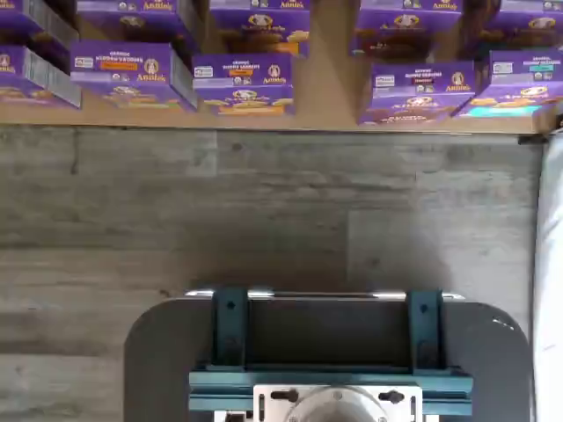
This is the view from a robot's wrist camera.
Distance from camera to the point at x=126, y=320: does it exceed 70 cm?

yes

I'm wondering how far the point at x=510, y=54 is from the point at x=415, y=217. Tell me briefly.

The distance is about 34.9 cm.

Say whether the point at x=444, y=227 is located less than 60 cm from the camera that shot this.

no

Which is the more distant of the point at x=415, y=217 and the point at x=525, y=340? Tell me briefly.

Farther: the point at x=415, y=217

How far is the point at x=3, y=284 from me, looking through this camera? Tell me briefly.

Maybe 99.6 cm.

Need depth of the point at x=510, y=54 from the camera. Tell me briefly.

About 69.9 cm.

